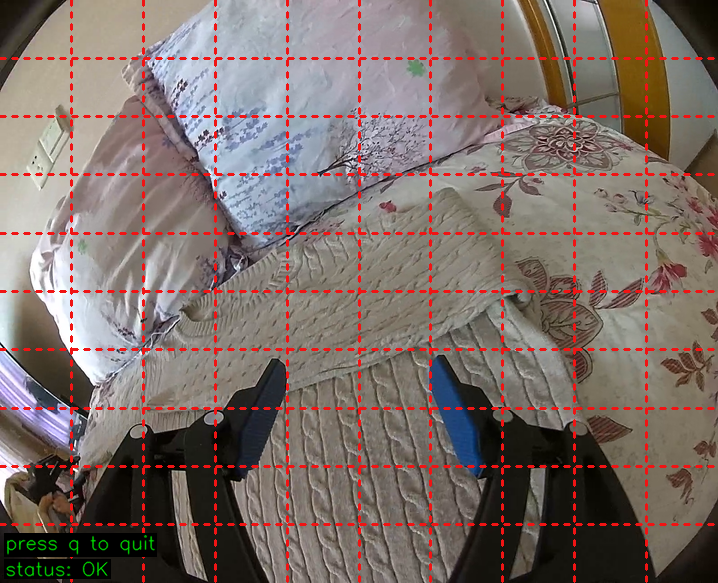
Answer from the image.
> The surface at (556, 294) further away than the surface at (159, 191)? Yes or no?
no
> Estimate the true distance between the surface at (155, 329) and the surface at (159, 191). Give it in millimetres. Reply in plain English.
The direct distance between the surface at (155, 329) and the surface at (159, 191) works out to 223 millimeters.
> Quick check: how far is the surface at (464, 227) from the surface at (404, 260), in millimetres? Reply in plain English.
The distance from the surface at (464, 227) to the surface at (404, 260) is 56 millimeters.
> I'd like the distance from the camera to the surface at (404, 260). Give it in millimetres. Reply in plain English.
Relative to the camera, the surface at (404, 260) sits at a depth of 215 millimeters.
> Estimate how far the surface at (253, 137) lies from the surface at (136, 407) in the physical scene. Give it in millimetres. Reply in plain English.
The distance of the surface at (136, 407) from the surface at (253, 137) is about 415 millimeters.
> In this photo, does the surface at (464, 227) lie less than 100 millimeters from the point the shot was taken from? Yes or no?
no
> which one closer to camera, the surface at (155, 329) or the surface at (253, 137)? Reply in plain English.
Comparing the surface at (155, 329) with the surface at (253, 137), the nearer to the camera is the surface at (253, 137).
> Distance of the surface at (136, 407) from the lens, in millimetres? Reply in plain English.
Looking through the camera, the surface at (136, 407) is about 291 millimeters away.
